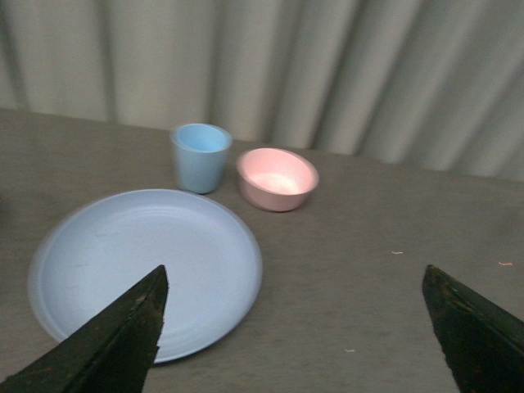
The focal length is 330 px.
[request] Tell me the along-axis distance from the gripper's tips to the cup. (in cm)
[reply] 40.5 centimeters.
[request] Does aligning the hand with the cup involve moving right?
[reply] No.
